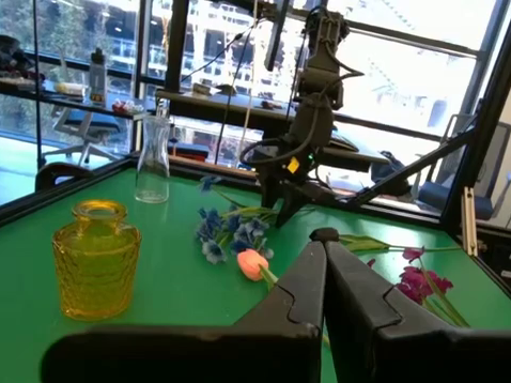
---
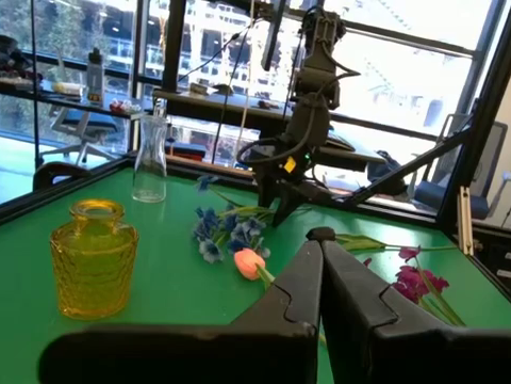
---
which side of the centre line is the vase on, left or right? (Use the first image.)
left
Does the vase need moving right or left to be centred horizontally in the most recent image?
right
